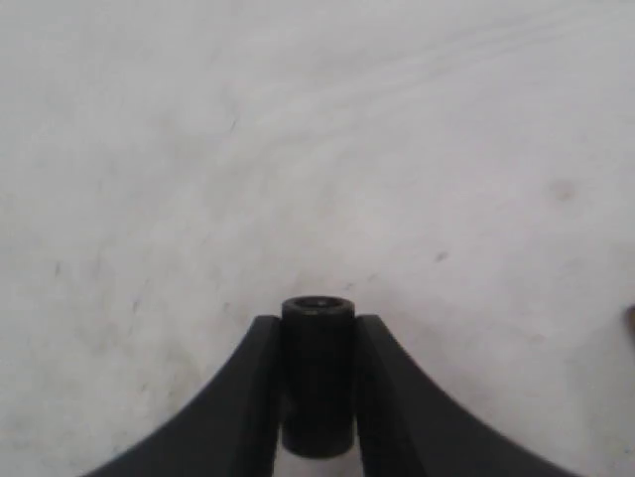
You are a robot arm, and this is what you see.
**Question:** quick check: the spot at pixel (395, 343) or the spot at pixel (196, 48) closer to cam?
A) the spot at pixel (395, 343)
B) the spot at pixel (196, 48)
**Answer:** A)

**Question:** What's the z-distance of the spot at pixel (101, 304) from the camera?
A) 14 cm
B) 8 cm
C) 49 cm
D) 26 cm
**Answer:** A)

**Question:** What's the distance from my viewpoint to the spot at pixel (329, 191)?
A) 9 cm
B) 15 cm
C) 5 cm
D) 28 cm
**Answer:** B)

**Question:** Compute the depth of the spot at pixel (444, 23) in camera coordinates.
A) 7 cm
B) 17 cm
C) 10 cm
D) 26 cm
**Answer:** B)

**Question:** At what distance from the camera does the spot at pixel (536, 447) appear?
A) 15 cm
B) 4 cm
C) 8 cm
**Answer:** A)

